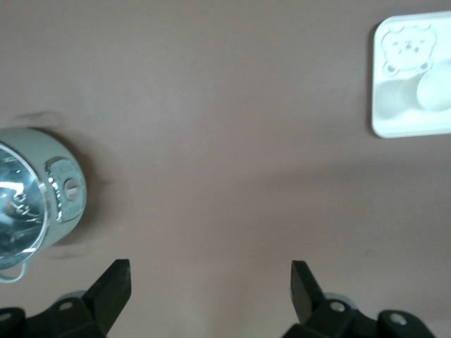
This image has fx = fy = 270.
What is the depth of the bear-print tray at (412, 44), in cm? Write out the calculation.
Actual size ≈ 22.3 cm
Edges: (411, 15), (411, 135)
Size in the image = 135 - 15 = 120 px
Distance from the camera = focal length * actual size / size in the image = 270 * 22.3 / 120 = 50.2 cm
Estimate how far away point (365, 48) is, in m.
0.519
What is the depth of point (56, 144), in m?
0.530
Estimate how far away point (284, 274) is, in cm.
61.6
